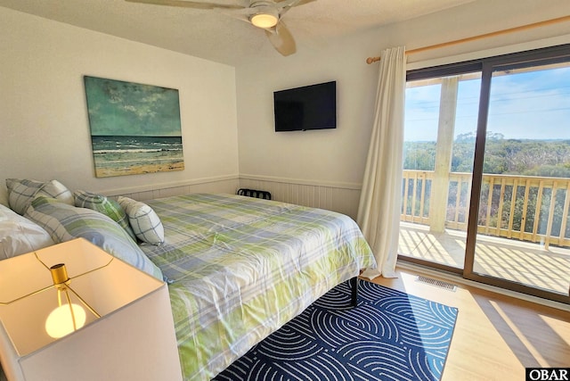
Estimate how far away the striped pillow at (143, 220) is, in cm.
162.6
